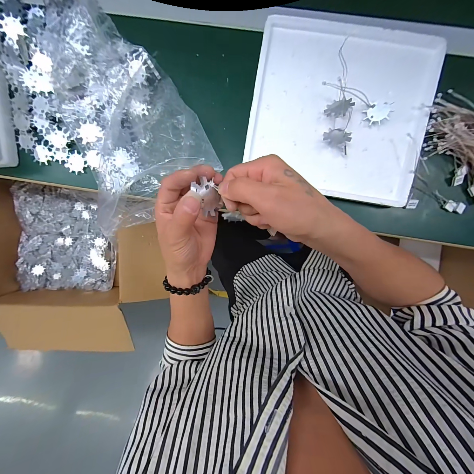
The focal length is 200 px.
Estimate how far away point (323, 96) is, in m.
0.31
